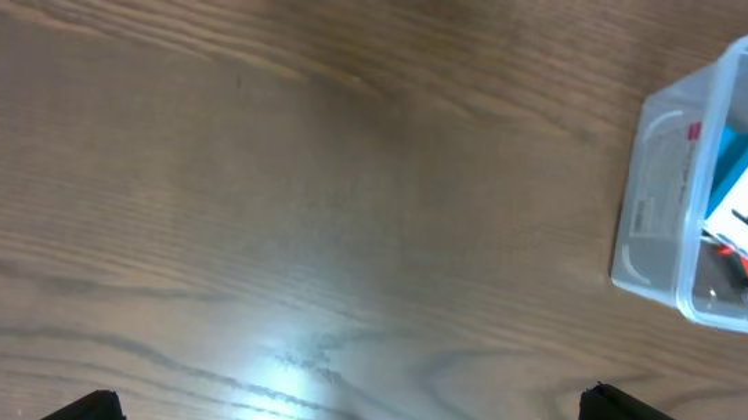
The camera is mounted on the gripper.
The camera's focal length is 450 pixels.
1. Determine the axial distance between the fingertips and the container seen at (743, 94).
11.7 in
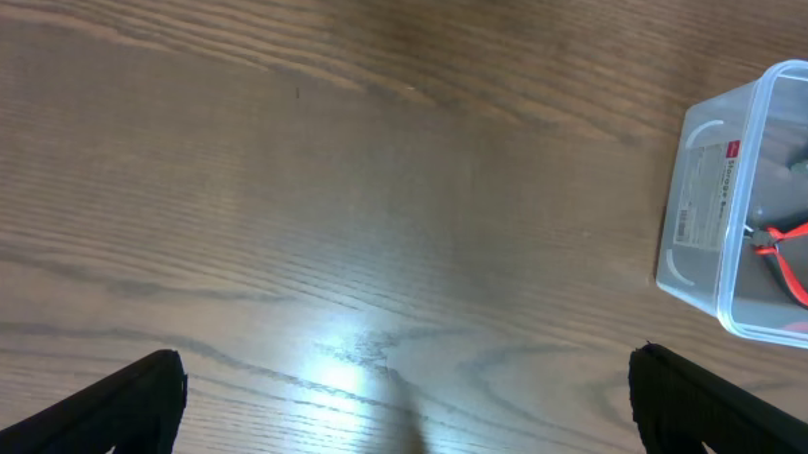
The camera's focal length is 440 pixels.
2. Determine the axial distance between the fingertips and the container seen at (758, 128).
8.5 in
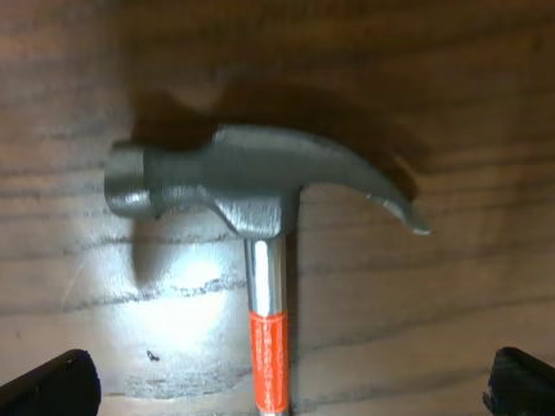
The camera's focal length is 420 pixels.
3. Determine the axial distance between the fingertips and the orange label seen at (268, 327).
0.4 in
